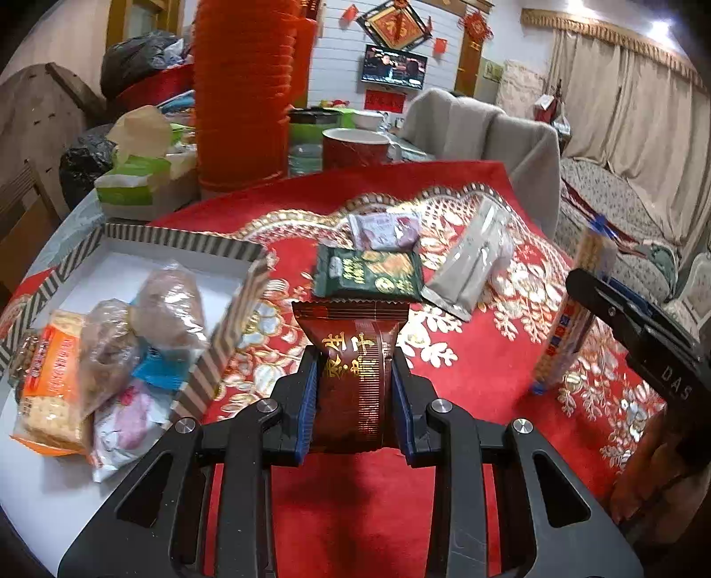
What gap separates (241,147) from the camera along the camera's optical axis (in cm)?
26.5

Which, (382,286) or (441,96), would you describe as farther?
(441,96)

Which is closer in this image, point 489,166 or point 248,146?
point 248,146

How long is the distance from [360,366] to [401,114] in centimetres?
332.3

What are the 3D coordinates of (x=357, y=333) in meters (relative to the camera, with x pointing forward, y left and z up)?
(0.110, -0.003, -0.017)

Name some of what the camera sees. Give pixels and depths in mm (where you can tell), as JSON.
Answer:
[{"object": "grey-clear packet", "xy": [476, 262]}, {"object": "orange cracker pack", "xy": [51, 378]}, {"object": "green tissue box", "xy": [138, 182], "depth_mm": 237}, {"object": "dark red snack packet", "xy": [353, 356], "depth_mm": 104}, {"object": "purple-white packet", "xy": [385, 229], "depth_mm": 258}, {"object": "green packet", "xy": [369, 271], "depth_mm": 225}]

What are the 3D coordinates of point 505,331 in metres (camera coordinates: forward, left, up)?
(0.207, -0.134, -0.036)

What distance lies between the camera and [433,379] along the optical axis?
6.77 inches

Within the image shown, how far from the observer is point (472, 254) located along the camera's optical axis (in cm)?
22.3

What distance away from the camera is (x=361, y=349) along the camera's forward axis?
0.347ft

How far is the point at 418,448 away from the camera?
0.212 feet

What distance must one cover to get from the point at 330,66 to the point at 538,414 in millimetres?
3033

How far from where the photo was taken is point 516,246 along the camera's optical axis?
317 mm

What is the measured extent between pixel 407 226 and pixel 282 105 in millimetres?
198

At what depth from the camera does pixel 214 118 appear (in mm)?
233

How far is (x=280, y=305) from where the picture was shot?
0.205 meters

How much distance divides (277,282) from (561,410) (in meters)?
0.259

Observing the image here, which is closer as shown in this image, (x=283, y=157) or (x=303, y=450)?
(x=303, y=450)
